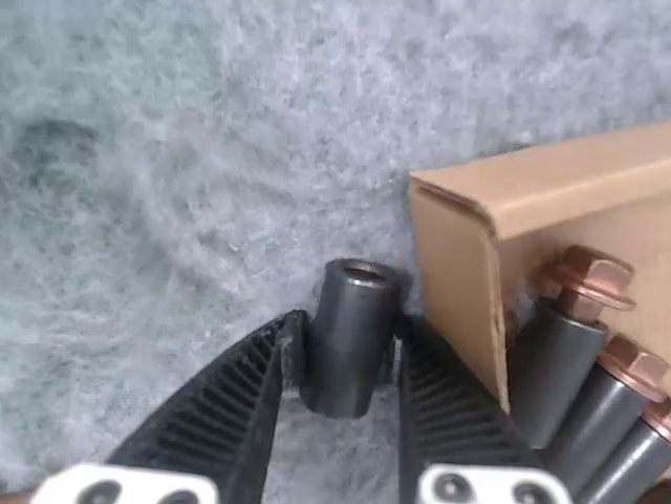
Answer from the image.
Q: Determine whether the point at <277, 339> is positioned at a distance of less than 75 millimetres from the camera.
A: No
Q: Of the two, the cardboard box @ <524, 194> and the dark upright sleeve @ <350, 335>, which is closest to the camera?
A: The cardboard box
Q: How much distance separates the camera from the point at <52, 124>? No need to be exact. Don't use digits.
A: Ninety-one millimetres
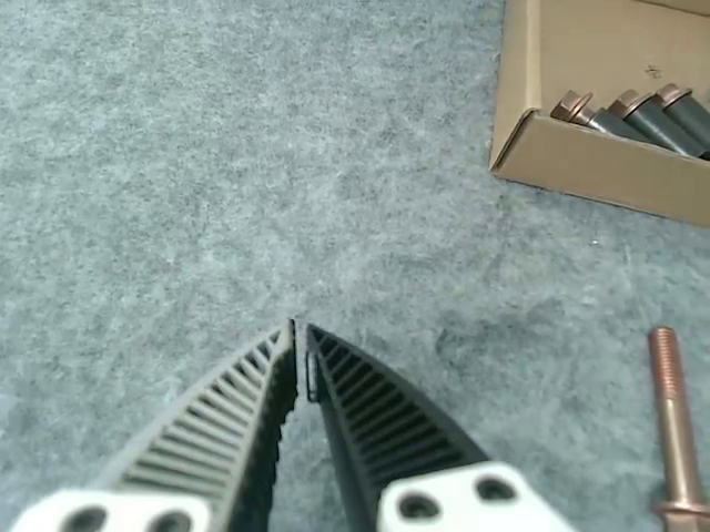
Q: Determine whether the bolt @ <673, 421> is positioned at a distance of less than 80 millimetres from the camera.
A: No
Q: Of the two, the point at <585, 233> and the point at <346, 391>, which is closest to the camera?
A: The point at <346, 391>
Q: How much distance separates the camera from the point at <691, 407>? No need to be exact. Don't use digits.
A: One hundred seventy-four millimetres
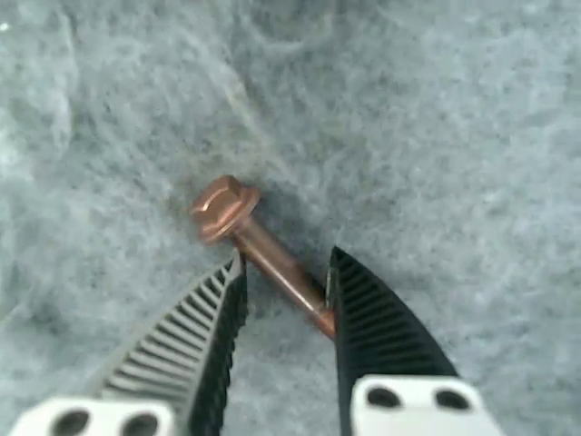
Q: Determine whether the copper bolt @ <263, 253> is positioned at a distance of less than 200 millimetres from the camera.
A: Yes
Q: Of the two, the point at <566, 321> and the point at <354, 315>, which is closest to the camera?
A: The point at <354, 315>
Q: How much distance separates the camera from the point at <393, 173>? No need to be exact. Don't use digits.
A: One hundred sixteen millimetres
